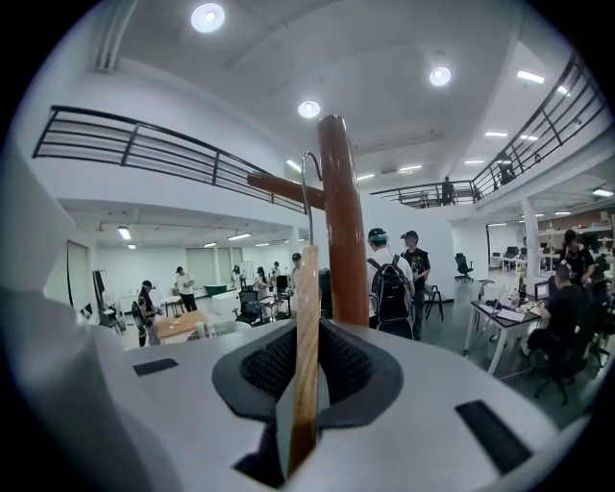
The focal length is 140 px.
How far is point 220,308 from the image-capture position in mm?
4471

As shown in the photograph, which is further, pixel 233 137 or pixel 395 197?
pixel 395 197

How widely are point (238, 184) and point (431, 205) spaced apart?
670.0 centimetres

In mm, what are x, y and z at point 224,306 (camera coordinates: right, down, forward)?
(-2992, 2018, 4461)

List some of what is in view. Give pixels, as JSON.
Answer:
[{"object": "pole", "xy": [343, 231]}]

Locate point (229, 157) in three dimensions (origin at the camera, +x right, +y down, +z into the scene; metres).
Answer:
(-1.722, -1.946, 2.566)

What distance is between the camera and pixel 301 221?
14.942ft

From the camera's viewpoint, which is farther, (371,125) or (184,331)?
(371,125)

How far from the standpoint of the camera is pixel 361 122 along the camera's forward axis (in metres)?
3.88

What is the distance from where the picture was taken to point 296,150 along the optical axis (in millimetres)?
5044

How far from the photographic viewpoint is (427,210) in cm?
343.8

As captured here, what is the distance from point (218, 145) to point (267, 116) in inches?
74.13

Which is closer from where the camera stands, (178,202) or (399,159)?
(178,202)

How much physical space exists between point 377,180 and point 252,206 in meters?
7.51

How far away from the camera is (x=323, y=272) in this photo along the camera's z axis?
157.01 inches

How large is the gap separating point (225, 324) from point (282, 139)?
17.487 ft

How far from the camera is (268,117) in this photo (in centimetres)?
323.6

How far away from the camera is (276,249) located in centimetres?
781.6
